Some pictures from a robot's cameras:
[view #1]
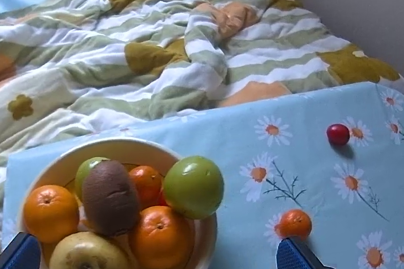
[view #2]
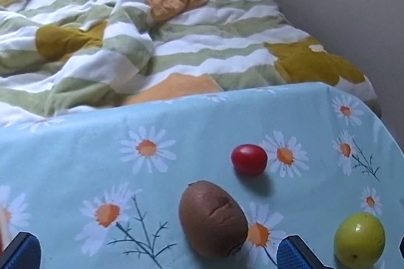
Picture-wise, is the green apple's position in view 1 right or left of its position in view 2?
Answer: Left.
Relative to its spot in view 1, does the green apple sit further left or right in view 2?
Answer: Right.
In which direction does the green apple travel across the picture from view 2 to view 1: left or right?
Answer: Left.
